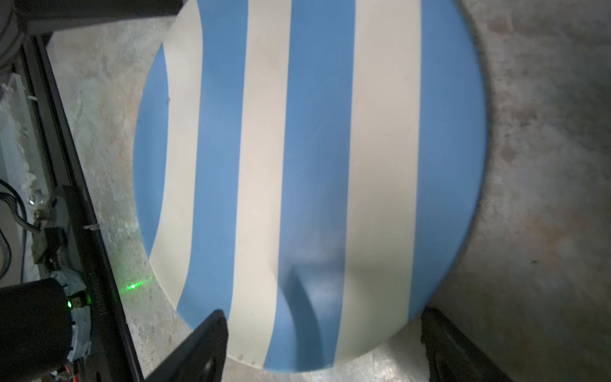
Prompt: What's the camera's distance to point (x=313, y=298)?
Response: around 0.111 meters

Prompt: What's the camera's distance to point (x=81, y=89)?
Response: around 0.233 meters

Prompt: What's the camera's distance to point (x=270, y=372)?
Response: around 0.127 meters

Prompt: What's the camera's distance to point (x=404, y=205)?
Response: around 0.095 meters

